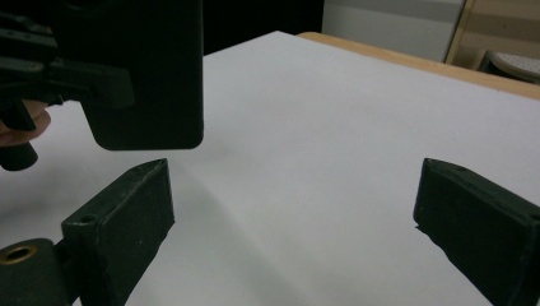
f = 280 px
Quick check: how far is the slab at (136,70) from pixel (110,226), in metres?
I get 0.126 metres.
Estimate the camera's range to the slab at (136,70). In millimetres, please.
161 millimetres.
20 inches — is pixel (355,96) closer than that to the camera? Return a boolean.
true
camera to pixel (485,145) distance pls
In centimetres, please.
Pixel (485,145) sits about 26.5 centimetres away.
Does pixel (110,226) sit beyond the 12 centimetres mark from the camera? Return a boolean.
false
